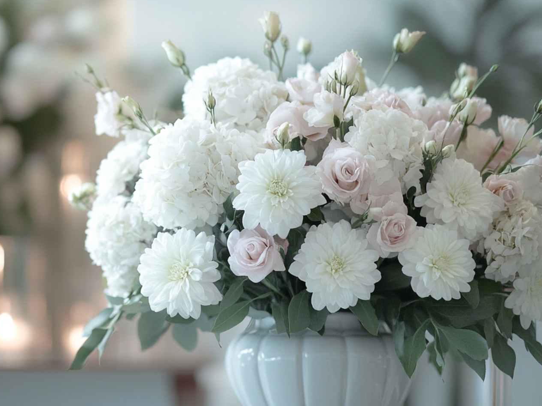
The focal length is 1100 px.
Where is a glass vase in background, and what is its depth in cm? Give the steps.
Position in the image: (13, 301)
Opposite edges: (11, 237), (16, 365)
Span in the image = √((16 − 11)² + (365 − 237)²) = 128 px
True span ≈ 16.5 cm
Distance = focal length × true span / span in the image = 1100 × 16.5 / 128 = 141.8 cm
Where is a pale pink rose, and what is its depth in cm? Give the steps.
Position in the image: (343, 172)
Opposite edges: (332, 140), (352, 197)
Span in the image = √((352 − 332)² + (197 − 140)²) = 60 px
True span ≈ 4.9 cm
Distance = focal length × true span / span in the image = 1100 × 4.9 / 60 = 89.8 cm
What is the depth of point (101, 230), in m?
0.958
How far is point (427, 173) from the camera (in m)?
0.920
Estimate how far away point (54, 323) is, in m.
1.473
